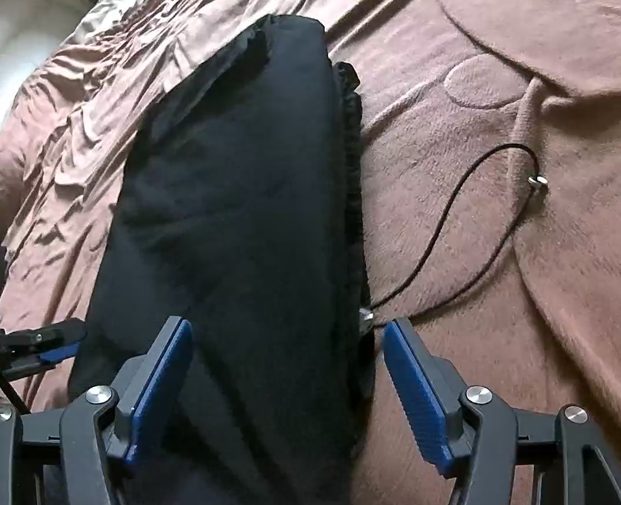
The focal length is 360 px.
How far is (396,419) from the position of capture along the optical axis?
0.16 m

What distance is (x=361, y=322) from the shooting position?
0.609ft

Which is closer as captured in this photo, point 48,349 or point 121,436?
point 121,436

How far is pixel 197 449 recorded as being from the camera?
175 mm

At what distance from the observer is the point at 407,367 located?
0.10 meters

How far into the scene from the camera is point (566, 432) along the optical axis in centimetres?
6.2

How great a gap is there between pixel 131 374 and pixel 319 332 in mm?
106

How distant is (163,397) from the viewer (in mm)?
86

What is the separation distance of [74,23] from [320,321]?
1697 millimetres

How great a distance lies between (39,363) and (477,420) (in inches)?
12.35

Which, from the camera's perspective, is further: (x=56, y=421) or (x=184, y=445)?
(x=184, y=445)

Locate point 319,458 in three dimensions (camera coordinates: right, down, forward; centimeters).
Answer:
(0.5, 9.9, 15.9)

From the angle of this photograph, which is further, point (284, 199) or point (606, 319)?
point (284, 199)

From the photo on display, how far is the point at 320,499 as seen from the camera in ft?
0.49

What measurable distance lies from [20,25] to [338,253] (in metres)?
1.63

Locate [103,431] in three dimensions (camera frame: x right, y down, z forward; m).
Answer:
(-0.046, 0.041, 0.067)

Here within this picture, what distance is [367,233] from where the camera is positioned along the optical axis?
213mm

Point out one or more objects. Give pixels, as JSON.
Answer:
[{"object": "thin cord", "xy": [443, 221]}]
